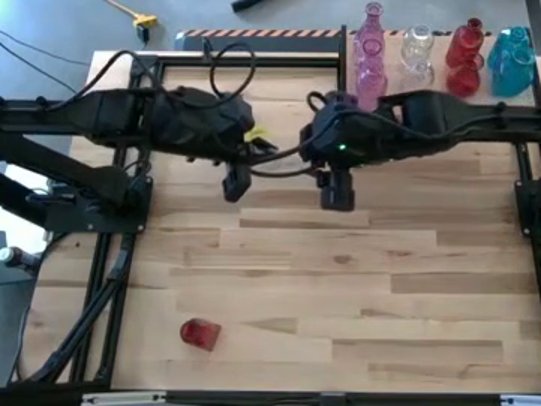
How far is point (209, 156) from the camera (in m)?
0.702
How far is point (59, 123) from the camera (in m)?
0.629
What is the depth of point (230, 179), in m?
0.682
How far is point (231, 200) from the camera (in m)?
0.689
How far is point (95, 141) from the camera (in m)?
0.644
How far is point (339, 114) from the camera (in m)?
0.585
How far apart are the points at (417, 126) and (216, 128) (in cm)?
28.7
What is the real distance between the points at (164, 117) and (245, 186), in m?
0.145
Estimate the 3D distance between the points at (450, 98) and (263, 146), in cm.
31.3
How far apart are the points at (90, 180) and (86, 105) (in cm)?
29.4
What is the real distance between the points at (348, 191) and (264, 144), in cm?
15.9
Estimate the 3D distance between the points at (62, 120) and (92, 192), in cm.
29.3
